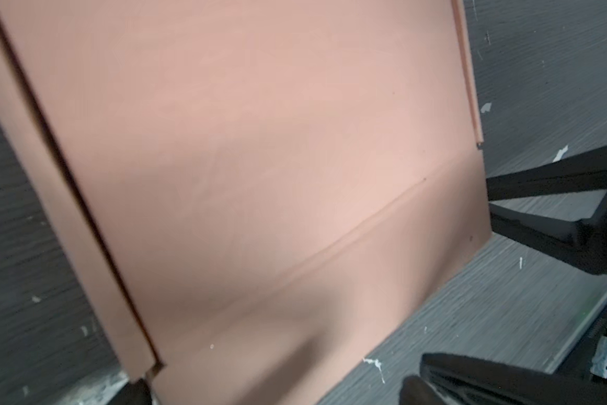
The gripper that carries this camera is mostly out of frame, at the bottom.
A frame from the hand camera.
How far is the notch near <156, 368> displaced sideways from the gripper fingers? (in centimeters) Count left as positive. 2.7
